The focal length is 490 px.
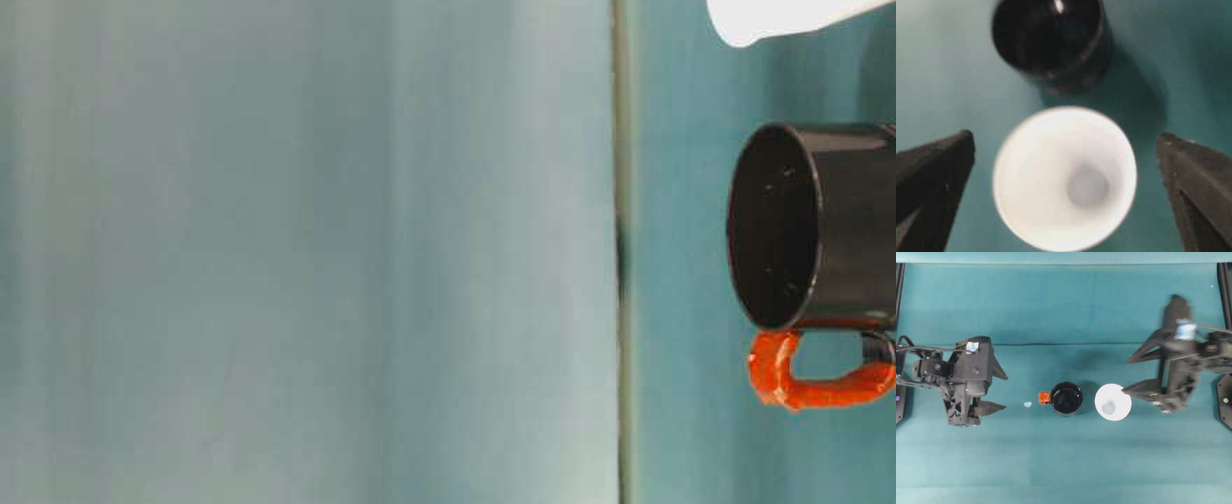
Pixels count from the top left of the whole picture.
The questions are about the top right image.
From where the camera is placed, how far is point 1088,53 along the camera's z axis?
30.3cm

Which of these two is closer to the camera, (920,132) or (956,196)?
(956,196)

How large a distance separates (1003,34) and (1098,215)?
13.3 centimetres

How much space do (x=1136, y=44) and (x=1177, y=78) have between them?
39 millimetres

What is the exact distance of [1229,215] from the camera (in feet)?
0.24

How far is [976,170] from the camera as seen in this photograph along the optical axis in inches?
14.07

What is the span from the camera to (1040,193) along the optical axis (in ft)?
1.05

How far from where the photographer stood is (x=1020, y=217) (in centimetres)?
30.5

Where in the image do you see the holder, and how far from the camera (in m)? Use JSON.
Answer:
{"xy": [1048, 28], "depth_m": 0.356}

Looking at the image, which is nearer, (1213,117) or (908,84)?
(1213,117)

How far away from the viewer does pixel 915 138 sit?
374 millimetres

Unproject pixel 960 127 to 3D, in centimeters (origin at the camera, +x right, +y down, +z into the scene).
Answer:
(-7.7, 0.1, 36.7)

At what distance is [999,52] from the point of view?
31.2 centimetres

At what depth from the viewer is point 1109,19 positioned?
1.183ft

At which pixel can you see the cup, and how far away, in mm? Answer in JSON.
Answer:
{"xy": [1066, 178], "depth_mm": 330}

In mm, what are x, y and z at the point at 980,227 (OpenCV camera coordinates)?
(-59, 73, 349)

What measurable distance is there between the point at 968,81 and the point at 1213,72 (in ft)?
0.59

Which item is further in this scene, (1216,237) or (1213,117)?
(1213,117)

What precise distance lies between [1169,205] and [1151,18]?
134 millimetres
